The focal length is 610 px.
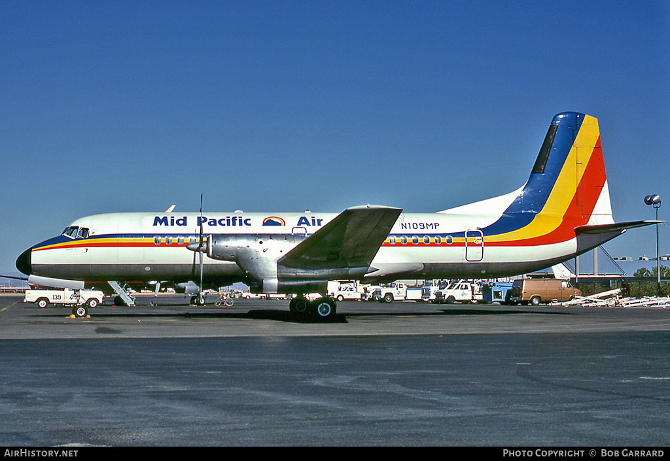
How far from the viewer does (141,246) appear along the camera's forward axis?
24812 millimetres

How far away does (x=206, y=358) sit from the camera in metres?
11.5

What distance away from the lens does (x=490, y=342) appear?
14.5 metres

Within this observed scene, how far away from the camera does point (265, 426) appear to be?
585cm

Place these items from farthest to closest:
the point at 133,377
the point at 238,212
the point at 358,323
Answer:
the point at 238,212 → the point at 358,323 → the point at 133,377

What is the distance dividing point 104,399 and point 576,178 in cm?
2618

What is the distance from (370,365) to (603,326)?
13226mm

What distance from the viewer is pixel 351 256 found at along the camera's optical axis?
75.4ft

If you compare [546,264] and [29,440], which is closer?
[29,440]

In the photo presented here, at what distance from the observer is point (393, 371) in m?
9.71

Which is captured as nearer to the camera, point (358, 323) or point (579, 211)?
point (358, 323)

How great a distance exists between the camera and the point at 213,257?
2298 centimetres

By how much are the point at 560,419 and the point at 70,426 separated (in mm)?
4760

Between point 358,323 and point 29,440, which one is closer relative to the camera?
point 29,440

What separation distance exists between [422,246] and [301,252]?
637 cm

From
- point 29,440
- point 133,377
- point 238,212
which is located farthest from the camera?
point 238,212

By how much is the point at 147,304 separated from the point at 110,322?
2547cm

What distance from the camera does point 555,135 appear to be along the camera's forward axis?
96.1 ft

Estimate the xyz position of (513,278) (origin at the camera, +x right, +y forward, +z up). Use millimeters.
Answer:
(20247, 69500, -5498)

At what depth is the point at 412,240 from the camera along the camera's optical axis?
85.1 feet

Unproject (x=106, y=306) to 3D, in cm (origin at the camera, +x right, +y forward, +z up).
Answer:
(-1461, 3909, -485)

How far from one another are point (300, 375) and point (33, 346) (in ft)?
24.2

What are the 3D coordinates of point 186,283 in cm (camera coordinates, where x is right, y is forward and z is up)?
(-670, 2769, -240)
